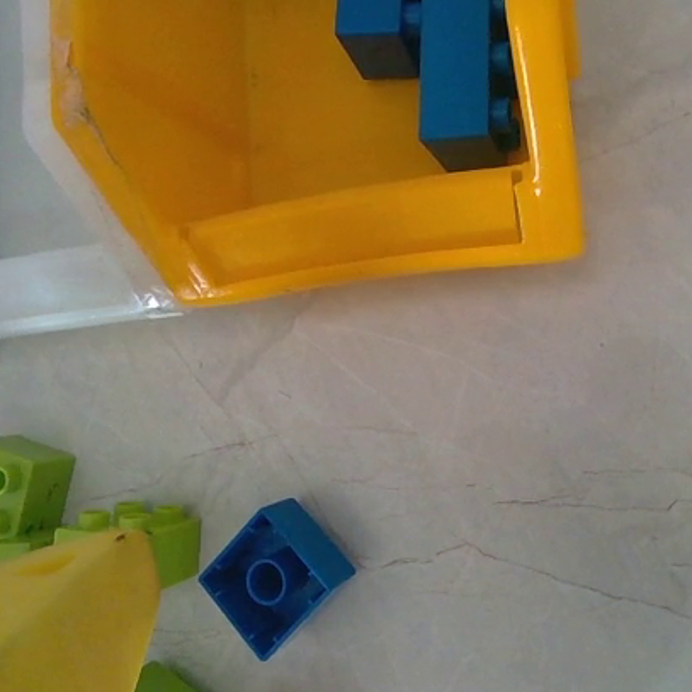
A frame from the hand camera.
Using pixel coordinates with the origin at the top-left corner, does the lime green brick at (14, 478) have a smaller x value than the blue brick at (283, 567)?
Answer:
Yes
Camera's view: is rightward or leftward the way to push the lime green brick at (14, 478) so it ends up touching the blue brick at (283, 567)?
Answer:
Rightward
